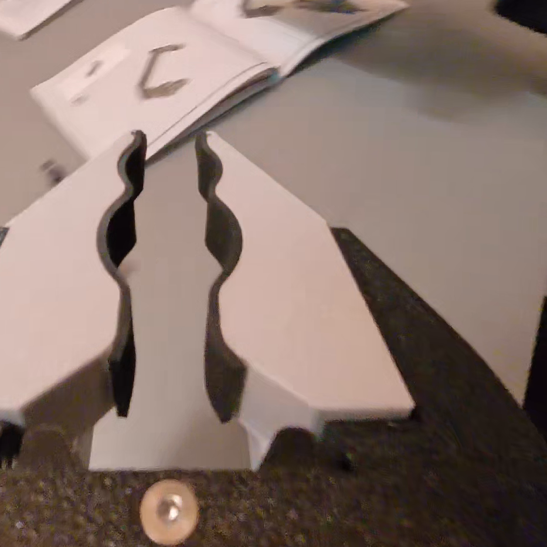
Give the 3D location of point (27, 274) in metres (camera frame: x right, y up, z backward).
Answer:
(-0.044, 0.000, -0.078)

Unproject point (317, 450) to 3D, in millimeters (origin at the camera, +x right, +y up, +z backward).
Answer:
(4, -21, -67)

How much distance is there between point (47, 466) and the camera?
5.7cm

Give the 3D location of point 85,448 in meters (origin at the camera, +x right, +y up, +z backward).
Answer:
(-0.073, -0.064, -0.180)

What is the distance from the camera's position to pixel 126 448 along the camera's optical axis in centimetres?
19.4

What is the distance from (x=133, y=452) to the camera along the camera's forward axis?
194 millimetres

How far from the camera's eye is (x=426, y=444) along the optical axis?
71 mm

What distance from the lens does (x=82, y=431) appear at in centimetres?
7.4

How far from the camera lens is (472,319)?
0.787 ft

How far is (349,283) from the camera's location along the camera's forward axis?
0.295 feet

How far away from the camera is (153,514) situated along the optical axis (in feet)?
0.180

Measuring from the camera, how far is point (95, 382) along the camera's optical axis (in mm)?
69
